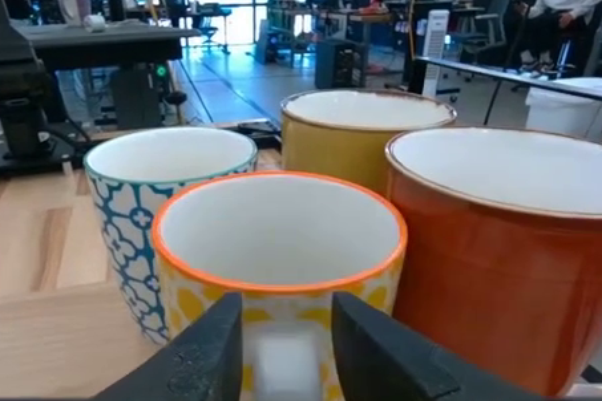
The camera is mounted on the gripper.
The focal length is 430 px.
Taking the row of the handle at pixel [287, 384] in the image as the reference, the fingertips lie above it.
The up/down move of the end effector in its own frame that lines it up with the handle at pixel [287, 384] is 1.8 cm down.
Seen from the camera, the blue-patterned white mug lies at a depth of 23.3 cm.
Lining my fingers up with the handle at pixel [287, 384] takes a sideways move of 0.1 cm left.
